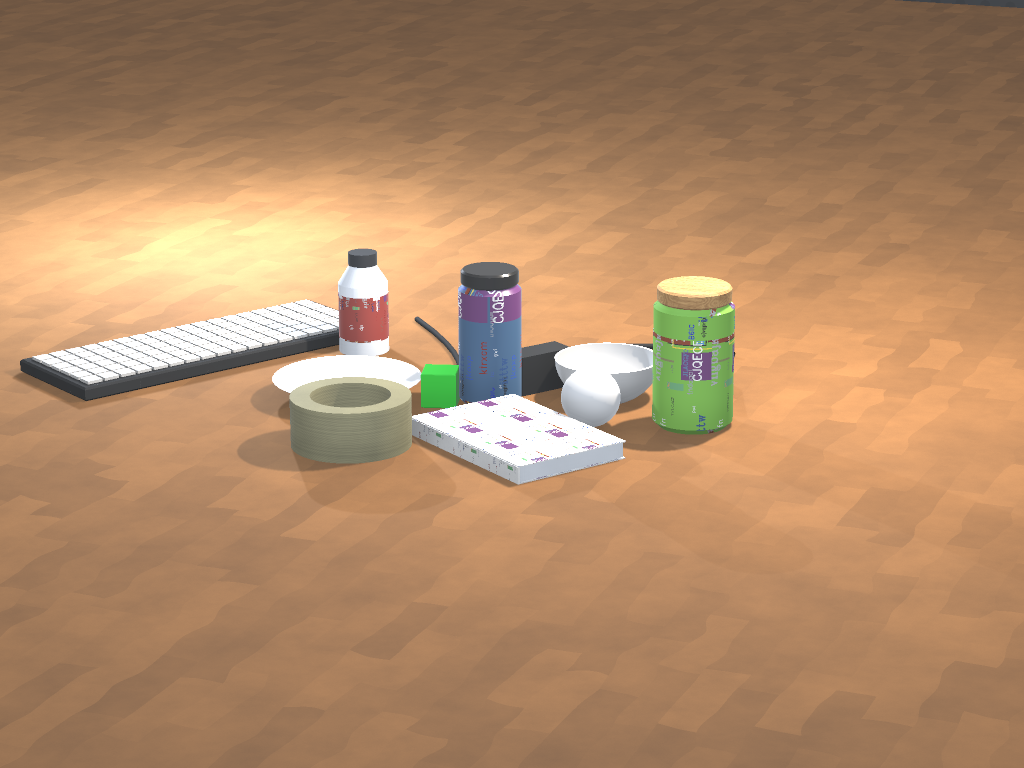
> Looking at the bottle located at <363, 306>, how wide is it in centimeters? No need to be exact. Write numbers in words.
Five centimetres.
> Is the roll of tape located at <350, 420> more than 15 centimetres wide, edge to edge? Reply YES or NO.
NO.
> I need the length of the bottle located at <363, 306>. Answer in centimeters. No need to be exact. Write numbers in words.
Eleven centimetres.
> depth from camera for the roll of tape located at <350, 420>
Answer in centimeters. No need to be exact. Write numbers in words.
Two hundred thirty-nine centimetres.
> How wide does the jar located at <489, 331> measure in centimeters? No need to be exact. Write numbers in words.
Six centimetres.
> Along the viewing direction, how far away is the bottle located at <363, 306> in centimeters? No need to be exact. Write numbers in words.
Two hundred seventy-one centimetres.
